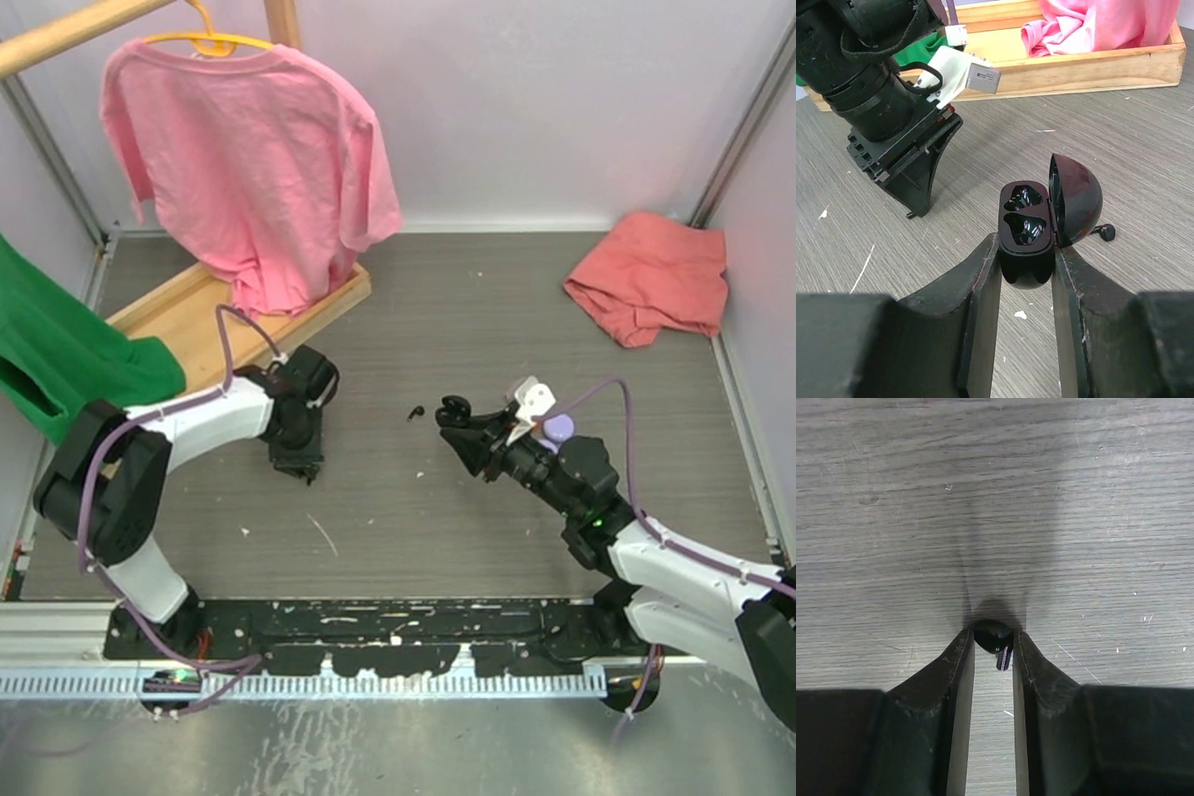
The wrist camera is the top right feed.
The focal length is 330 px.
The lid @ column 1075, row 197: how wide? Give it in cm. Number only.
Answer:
1.8
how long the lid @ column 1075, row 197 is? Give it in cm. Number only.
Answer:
3.2
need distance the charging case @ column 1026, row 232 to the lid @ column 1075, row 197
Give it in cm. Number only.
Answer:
2.3
